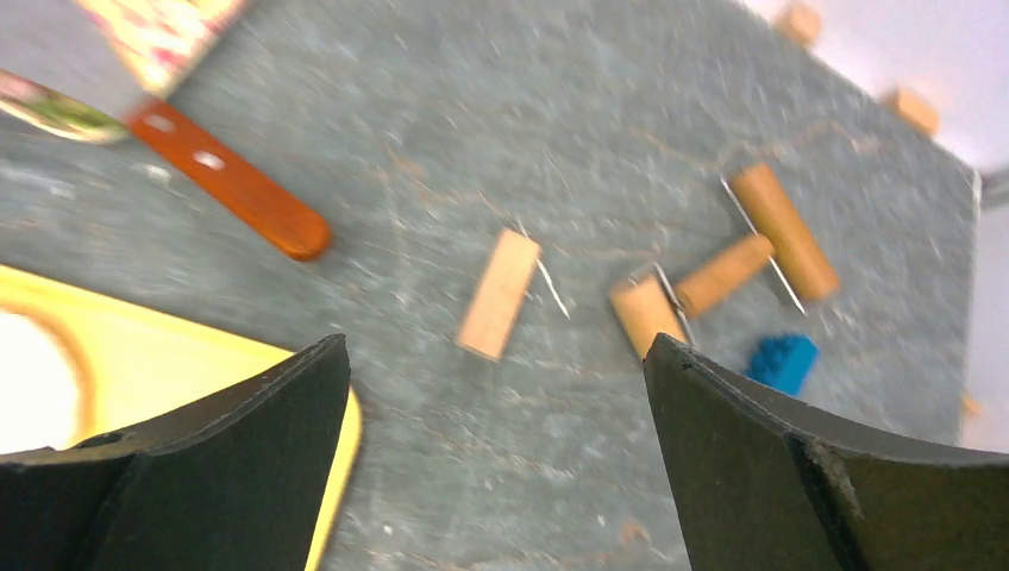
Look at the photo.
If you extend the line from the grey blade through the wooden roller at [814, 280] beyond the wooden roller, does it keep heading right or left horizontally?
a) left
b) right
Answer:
b)
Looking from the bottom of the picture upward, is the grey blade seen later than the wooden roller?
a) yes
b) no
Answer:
a)
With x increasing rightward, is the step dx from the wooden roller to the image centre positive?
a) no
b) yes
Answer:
a)
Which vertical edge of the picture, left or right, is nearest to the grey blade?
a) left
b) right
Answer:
a)
